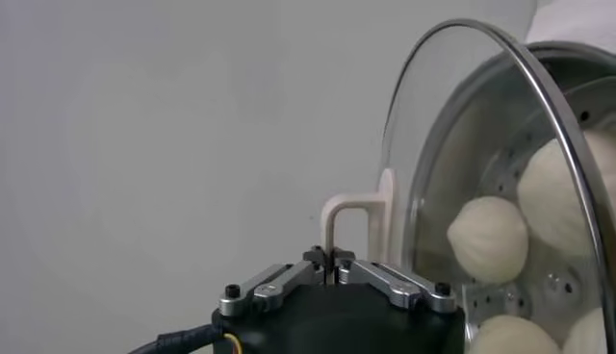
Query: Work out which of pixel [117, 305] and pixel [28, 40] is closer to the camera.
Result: pixel [28, 40]
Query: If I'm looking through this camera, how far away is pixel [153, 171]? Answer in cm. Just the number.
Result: 54.4
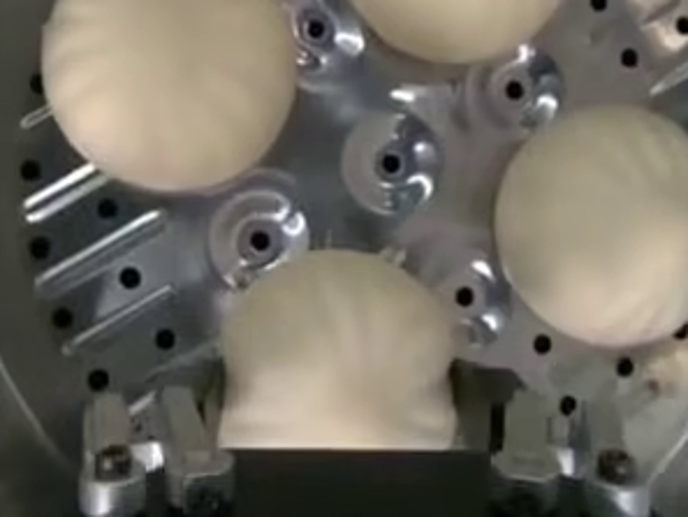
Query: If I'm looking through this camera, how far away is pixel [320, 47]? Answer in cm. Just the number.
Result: 24.3
